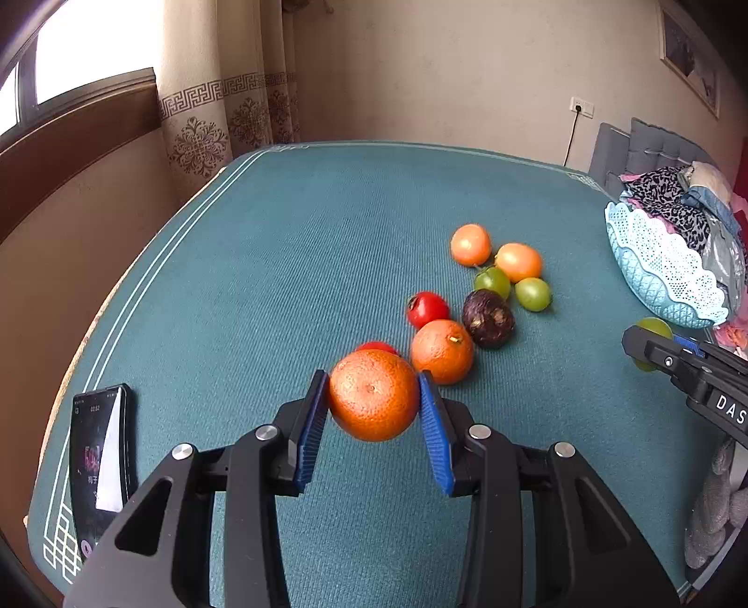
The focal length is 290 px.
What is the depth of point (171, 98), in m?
0.37
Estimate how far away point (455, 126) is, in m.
1.23
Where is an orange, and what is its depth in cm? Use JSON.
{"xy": [375, 393], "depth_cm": 10.0}
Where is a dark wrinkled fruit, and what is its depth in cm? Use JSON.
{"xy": [486, 315], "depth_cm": 18.2}
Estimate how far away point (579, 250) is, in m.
0.28
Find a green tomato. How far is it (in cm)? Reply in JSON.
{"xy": [533, 292], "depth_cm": 20.3}
